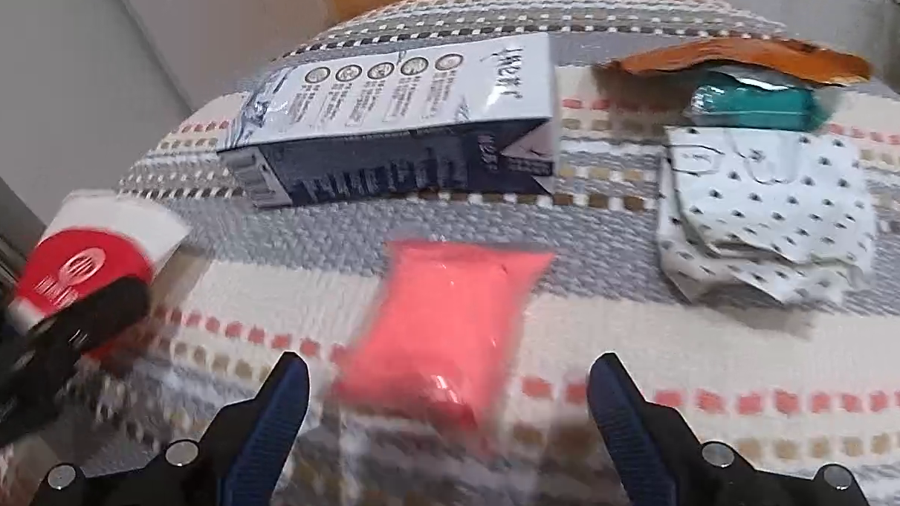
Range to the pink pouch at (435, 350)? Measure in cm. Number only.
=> 11
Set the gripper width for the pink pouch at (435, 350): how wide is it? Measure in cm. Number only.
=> 4
